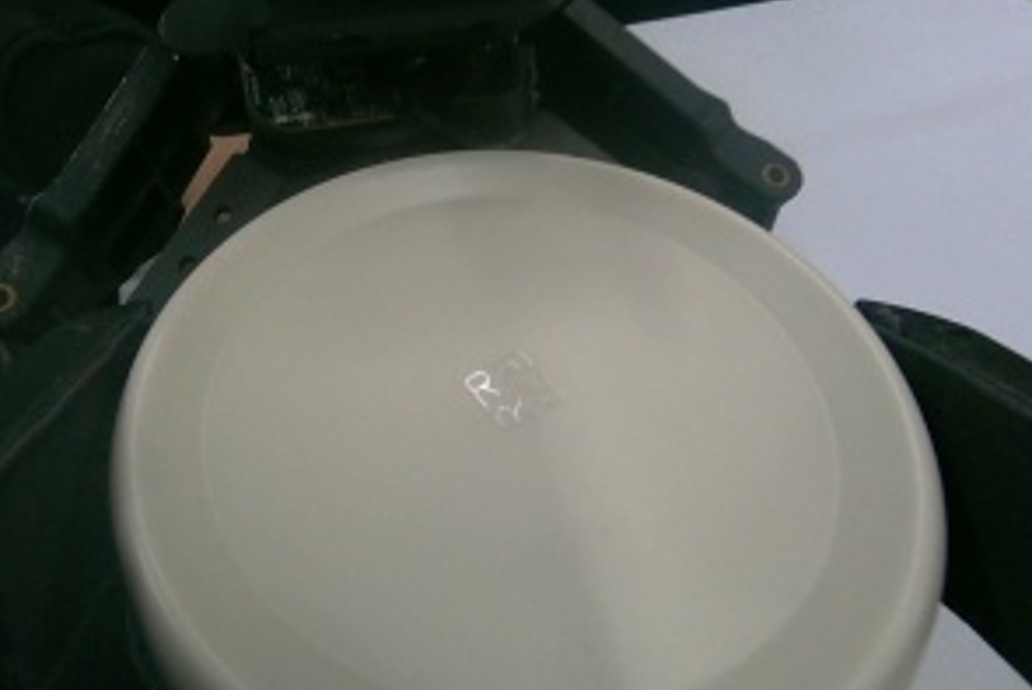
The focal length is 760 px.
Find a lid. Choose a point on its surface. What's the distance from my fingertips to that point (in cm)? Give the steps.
Where the fingertips would meet: at (489, 338), depth ≈ 11.2 cm
Lid: at (526, 460), depth ≈ 6.9 cm
Forward = object depth − fingertip depth = 6.9 − 11.2 = -4.3 cm
Right of the fingertips ≈ 0.0 cm
Down from the fingertips ≈ 0.9 cm
Distance = √(forward² + right² + down²) = √((-4.3)² + 0.0² + 0.9²) = 4.4 cm
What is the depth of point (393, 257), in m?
0.084
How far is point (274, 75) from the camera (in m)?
0.117
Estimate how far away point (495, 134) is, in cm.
12.3
